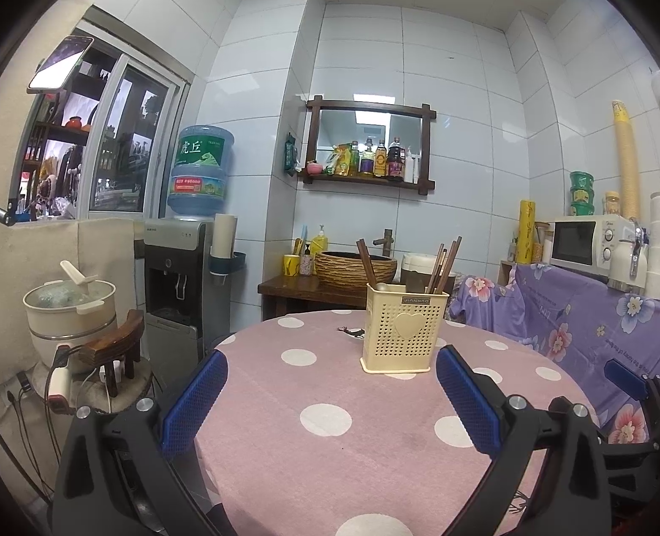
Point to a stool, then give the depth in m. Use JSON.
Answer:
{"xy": [115, 349], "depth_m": 0.345}

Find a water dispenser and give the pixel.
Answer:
(183, 278)

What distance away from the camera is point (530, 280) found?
975 millimetres

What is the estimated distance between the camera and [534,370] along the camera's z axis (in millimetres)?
405

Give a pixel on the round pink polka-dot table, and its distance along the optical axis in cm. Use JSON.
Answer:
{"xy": [331, 448], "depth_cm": 24.5}

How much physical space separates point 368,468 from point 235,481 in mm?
139

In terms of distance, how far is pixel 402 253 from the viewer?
4.665ft

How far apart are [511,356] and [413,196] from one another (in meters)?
1.082

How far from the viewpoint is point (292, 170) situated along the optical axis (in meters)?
1.193

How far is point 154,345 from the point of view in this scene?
940 millimetres

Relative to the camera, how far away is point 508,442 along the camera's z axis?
4.6 cm

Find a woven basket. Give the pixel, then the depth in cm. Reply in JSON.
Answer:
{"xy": [354, 267], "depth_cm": 103.4}

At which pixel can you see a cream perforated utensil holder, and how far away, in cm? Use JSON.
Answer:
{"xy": [401, 328], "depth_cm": 42.2}

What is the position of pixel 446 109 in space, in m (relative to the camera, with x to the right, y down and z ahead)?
(0.714, -0.982, 1.261)

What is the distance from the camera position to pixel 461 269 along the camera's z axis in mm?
1380

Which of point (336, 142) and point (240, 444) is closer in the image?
point (240, 444)

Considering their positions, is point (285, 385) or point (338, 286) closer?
point (285, 385)

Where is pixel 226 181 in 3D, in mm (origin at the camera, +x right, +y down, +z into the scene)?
(-459, -387, 1039)

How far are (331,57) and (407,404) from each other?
1.899m

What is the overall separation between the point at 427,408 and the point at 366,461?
0.146 metres

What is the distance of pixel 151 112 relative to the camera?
0.815 metres

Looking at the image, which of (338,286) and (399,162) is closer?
(338,286)
